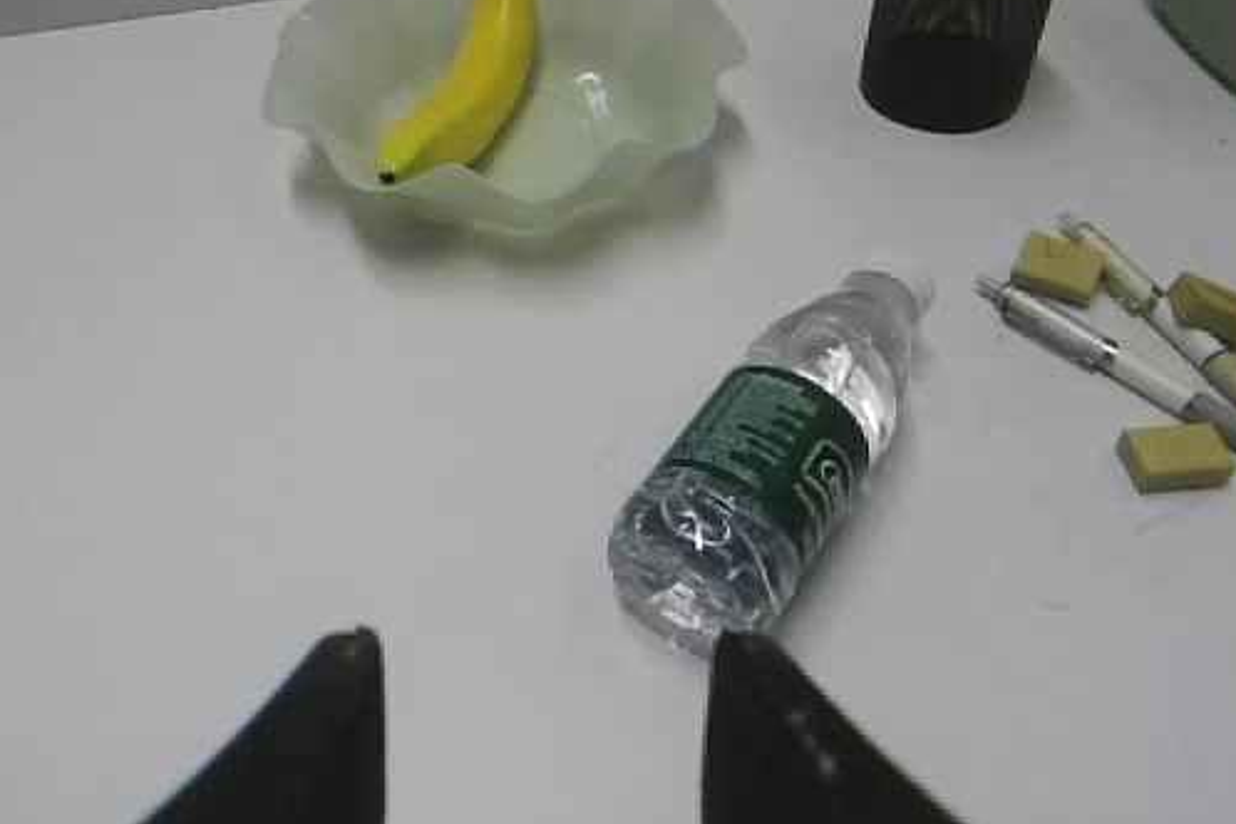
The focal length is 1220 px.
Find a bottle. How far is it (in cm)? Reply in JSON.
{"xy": [716, 542], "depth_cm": 36.7}
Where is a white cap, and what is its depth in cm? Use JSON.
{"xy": [907, 269], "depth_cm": 47.6}
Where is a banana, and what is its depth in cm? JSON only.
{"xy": [460, 115], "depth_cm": 54.3}
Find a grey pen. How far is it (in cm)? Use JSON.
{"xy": [1046, 323], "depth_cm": 48.4}
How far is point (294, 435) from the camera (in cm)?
47.0
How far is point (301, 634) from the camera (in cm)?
41.0
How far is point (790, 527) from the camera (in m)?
0.37
